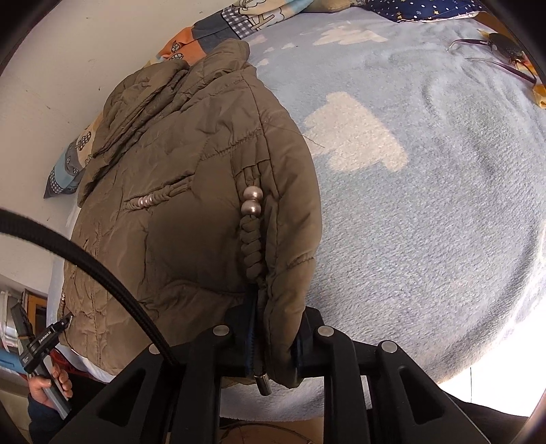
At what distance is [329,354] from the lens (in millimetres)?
67

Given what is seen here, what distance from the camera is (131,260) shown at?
155 millimetres

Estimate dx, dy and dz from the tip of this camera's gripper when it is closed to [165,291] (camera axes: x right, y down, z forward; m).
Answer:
(-0.079, 0.006, 0.009)

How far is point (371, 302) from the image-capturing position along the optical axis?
0.341ft

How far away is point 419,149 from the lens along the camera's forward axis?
0.110 meters

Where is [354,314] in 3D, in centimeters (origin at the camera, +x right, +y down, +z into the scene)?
(4.8, 4.5, 10.6)

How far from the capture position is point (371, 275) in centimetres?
10.7

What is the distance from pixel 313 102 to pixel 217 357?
0.678 feet

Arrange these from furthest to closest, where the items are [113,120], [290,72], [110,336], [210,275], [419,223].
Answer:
[113,120] → [290,72] → [110,336] → [210,275] → [419,223]

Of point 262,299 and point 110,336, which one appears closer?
point 262,299

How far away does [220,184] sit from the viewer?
0.428 ft

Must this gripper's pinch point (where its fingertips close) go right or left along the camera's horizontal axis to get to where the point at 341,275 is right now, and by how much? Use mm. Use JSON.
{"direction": "right", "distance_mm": 39}

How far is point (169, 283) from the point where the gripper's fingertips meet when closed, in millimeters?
76

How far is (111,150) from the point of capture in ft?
0.946

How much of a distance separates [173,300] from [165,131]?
194 millimetres

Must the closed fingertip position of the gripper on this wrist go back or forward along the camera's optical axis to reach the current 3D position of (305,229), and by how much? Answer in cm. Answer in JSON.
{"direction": "back", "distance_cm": 3.5}

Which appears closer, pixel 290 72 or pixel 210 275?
pixel 210 275

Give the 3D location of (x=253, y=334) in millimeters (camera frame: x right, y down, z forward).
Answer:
(-7, 41, 79)

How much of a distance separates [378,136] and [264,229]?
108mm

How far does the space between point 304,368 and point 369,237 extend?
0.080m

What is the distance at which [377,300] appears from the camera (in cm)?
10.2

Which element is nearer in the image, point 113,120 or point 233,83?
point 233,83

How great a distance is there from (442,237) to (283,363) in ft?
0.364

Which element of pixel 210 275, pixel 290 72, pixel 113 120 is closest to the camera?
pixel 210 275

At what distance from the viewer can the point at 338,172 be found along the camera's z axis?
0.431 ft

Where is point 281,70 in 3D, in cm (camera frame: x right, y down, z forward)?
(1.6, -23.3, 23.0)

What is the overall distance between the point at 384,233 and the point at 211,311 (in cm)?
11.6
